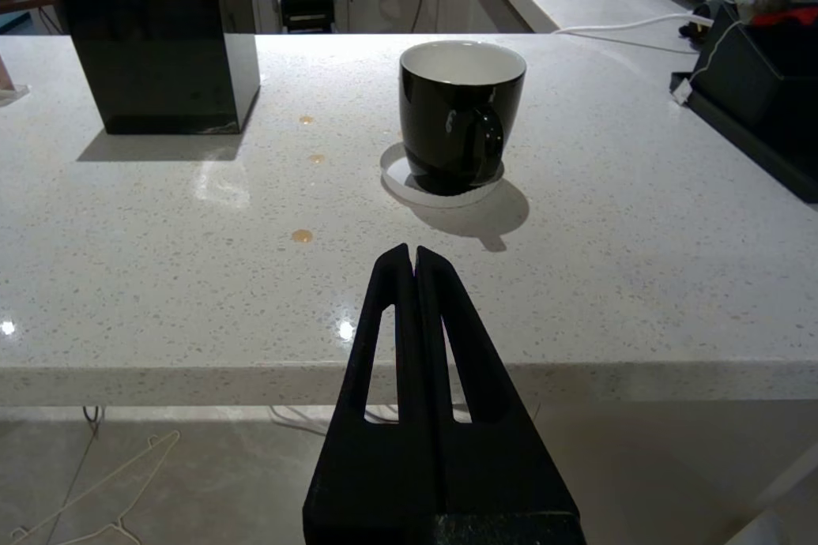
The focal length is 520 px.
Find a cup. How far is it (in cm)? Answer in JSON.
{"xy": [461, 110], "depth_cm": 34.6}
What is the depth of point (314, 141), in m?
0.485
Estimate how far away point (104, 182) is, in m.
0.435
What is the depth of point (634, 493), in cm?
59.1
